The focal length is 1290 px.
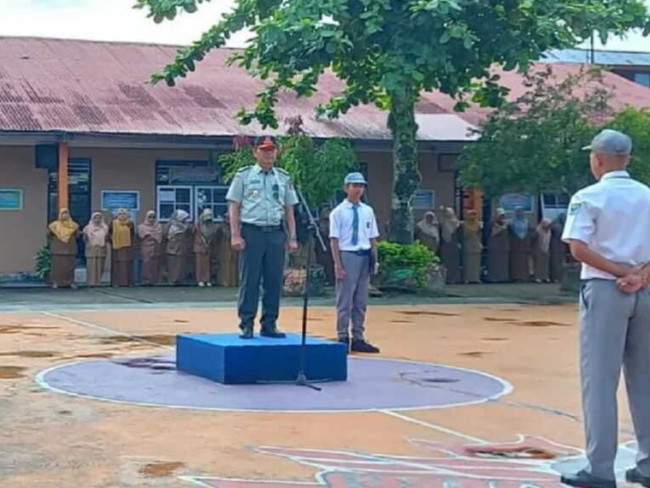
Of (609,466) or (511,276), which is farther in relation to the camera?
(511,276)

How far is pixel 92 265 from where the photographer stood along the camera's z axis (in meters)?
24.0

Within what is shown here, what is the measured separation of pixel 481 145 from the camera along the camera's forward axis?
2292 centimetres

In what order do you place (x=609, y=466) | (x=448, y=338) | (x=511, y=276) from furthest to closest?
(x=511, y=276) → (x=448, y=338) → (x=609, y=466)

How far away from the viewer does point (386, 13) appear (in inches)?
765

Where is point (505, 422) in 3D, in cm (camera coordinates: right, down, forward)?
(120, 118, 849)

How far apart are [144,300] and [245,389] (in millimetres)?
11123

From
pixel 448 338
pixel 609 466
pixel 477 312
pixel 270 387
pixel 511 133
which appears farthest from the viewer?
pixel 511 133

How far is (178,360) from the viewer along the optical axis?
10906 mm

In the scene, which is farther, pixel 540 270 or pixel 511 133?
pixel 540 270

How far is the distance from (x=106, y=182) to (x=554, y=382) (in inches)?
649

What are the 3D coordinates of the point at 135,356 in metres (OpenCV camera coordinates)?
(-1.77, 1.05, 12.11)

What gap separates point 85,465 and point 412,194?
15.8 meters

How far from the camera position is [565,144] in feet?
71.0

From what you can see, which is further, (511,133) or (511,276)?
(511,276)

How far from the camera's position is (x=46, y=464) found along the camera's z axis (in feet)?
22.4

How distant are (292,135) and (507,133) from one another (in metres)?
3.79

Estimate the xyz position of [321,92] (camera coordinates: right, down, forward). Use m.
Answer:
(-0.08, -3.21, 27.38)

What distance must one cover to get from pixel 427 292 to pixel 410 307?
2.62m

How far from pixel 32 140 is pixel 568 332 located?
501 inches

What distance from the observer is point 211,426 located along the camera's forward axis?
319 inches

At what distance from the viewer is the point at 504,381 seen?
1056cm

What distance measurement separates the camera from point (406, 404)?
9180 millimetres
